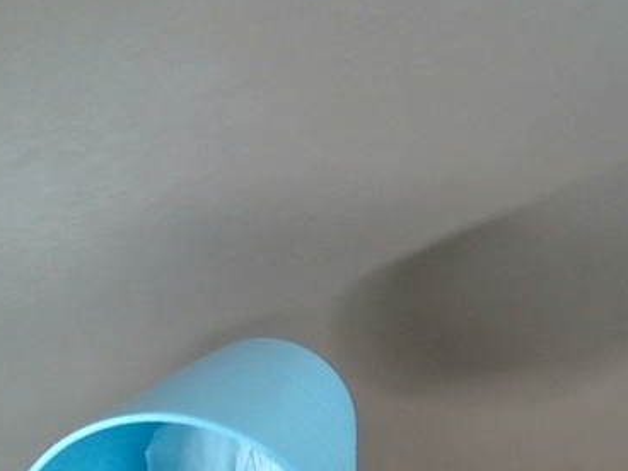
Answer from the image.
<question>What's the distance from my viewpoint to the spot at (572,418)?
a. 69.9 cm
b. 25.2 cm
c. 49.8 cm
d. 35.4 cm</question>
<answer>b. 25.2 cm</answer>
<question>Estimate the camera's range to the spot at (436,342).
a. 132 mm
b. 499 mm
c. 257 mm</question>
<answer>c. 257 mm</answer>
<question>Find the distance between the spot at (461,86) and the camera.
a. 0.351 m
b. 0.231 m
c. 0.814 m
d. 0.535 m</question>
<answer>b. 0.231 m</answer>
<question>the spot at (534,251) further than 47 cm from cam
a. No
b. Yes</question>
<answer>a. No</answer>
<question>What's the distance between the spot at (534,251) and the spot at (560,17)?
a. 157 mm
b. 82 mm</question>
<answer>b. 82 mm</answer>
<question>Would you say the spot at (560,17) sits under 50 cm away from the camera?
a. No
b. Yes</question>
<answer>b. Yes</answer>
